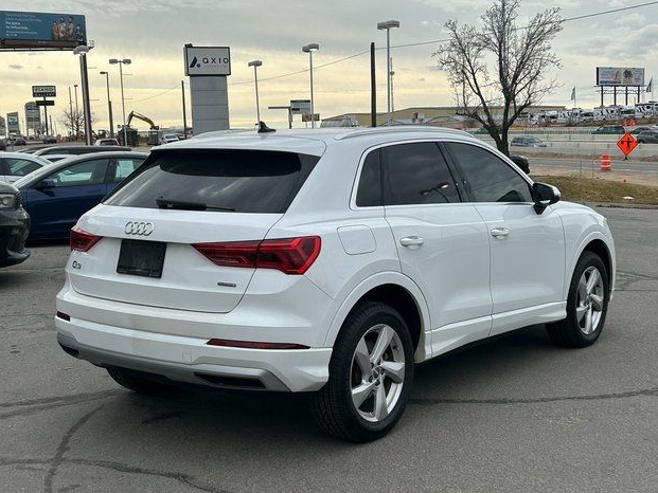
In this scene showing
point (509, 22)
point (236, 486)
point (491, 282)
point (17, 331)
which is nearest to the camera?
point (236, 486)

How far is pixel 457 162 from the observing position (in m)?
5.04

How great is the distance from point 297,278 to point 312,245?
190 mm

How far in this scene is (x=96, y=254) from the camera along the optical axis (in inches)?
162

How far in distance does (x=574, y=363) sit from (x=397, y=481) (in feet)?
8.52

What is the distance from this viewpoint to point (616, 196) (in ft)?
71.3

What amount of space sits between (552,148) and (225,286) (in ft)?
207

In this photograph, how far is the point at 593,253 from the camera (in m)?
6.25

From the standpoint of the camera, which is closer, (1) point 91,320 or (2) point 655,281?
(1) point 91,320

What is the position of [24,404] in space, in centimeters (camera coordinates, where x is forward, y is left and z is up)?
(481, 201, -105)

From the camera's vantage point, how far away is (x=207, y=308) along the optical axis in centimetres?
368

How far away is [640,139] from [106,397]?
66.0m

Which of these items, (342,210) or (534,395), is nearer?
(342,210)

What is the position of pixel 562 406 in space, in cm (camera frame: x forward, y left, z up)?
(471, -150, -103)

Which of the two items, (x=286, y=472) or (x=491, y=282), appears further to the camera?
(x=491, y=282)

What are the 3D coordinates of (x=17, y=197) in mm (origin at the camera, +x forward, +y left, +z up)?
(8543, 3645, 576)

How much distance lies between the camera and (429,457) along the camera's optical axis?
12.9ft

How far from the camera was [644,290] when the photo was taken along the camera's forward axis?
27.9 feet

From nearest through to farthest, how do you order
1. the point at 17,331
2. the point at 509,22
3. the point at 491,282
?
the point at 491,282 → the point at 17,331 → the point at 509,22

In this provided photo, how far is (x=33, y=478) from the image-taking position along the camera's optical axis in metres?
3.72

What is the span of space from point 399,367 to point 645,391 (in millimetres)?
1922

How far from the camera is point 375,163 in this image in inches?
174

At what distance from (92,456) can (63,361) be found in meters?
1.97
